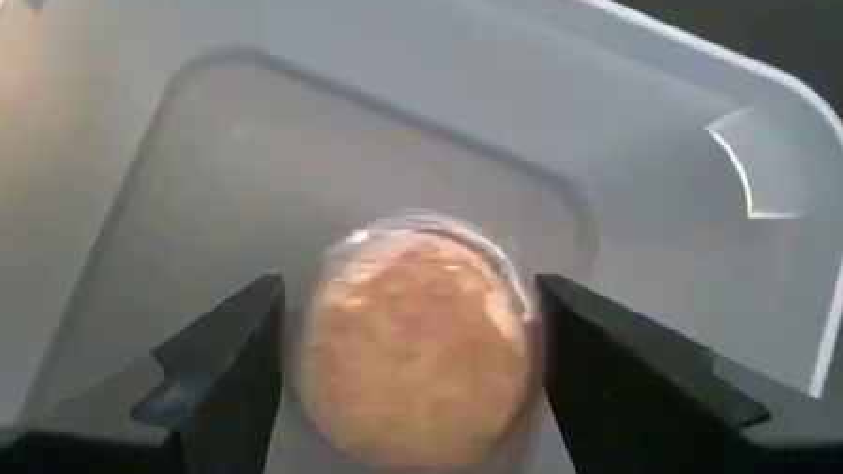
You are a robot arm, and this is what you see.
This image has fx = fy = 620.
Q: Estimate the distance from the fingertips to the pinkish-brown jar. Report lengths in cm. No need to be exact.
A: 3 centimeters, roughly.
